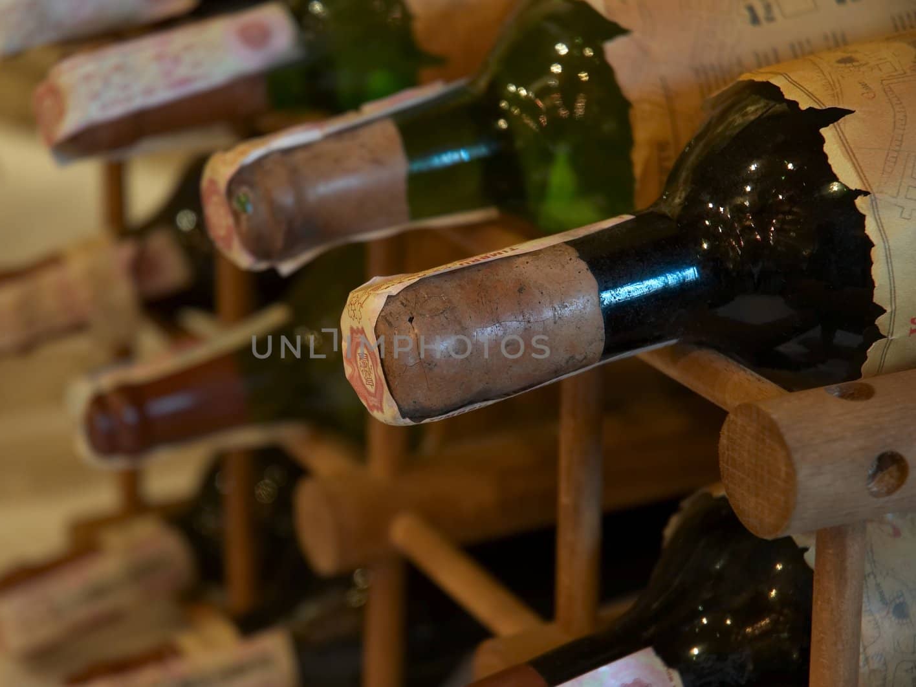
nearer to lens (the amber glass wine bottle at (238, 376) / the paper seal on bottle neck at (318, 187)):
the paper seal on bottle neck
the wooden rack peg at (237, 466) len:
11 cm
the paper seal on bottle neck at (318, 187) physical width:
3 cm
